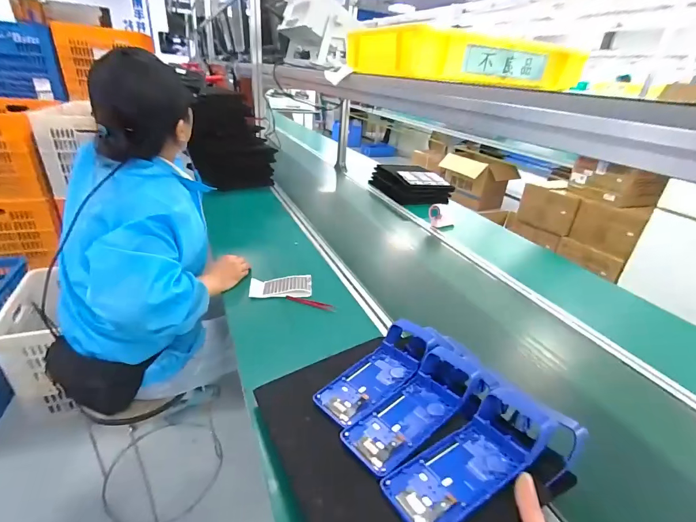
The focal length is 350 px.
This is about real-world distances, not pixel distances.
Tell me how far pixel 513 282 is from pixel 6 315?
1748 mm

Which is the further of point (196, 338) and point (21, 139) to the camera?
point (21, 139)

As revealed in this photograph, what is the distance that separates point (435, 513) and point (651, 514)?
53.4 centimetres

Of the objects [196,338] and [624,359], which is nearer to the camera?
[624,359]

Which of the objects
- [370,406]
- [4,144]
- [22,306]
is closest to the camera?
[370,406]

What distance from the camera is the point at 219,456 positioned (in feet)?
4.155

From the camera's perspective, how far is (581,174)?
5.846 ft

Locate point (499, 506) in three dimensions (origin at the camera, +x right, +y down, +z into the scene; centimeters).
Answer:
(16.3, 26.4, 37.8)

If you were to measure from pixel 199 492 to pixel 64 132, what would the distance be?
1854 mm

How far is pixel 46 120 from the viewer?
1780mm

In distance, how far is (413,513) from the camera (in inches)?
14.82

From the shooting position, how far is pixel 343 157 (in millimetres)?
2011

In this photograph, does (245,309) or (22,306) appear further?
(22,306)

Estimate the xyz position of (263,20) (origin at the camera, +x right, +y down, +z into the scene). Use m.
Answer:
(-0.423, -1.206, 1.764)

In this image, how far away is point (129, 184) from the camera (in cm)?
69.0

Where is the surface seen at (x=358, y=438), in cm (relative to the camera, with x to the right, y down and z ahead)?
(1.4, 23.6, 46.8)

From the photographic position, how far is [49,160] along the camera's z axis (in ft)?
5.979

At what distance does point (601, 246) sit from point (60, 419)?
2538 millimetres

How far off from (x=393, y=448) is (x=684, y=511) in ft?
1.740

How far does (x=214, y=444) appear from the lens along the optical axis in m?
1.295

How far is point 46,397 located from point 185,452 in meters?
0.608

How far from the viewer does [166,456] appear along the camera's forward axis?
4.132ft

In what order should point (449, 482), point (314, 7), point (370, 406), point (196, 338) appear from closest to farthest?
1. point (449, 482)
2. point (370, 406)
3. point (196, 338)
4. point (314, 7)
